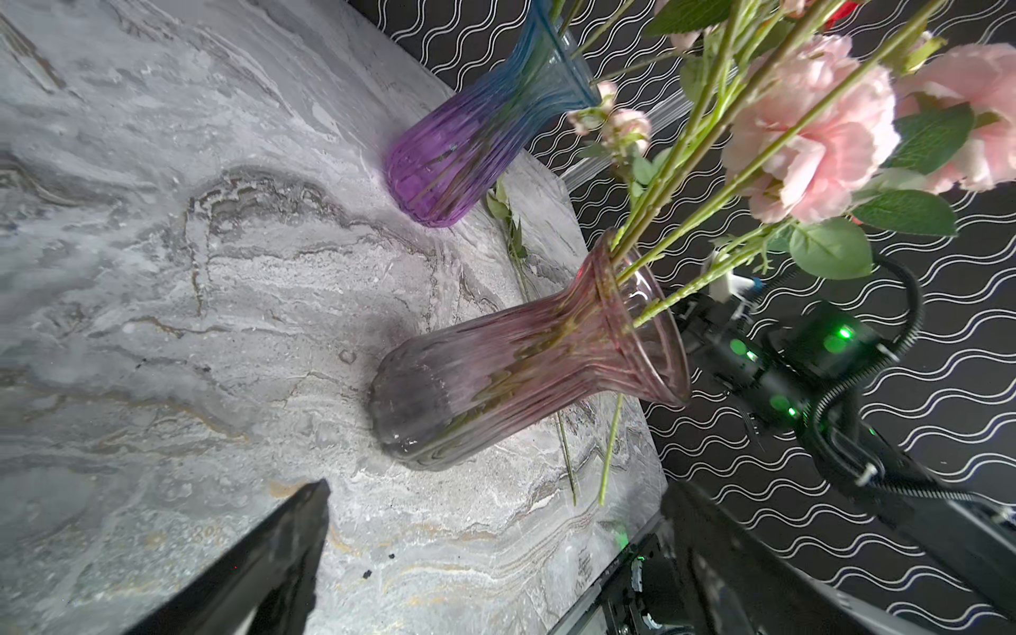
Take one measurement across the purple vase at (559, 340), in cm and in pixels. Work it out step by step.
True span ≈ 21.9 cm
Endpoints: (370, 392), (668, 311)
Apparent span = √((668 − 370)² + (392 − 311)²) = 309 px
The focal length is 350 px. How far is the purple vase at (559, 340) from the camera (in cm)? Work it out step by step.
Depth = focal length × true span / apparent span = 350 × 21.9 / 309 = 24.8 cm
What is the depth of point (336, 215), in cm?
32.7
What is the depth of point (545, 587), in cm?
34.3
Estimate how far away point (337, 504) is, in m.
0.235
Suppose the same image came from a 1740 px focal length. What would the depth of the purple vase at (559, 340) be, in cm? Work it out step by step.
Depth = focal length × true span / apparent span = 1740 × 21.9 / 309 = 123.3 cm
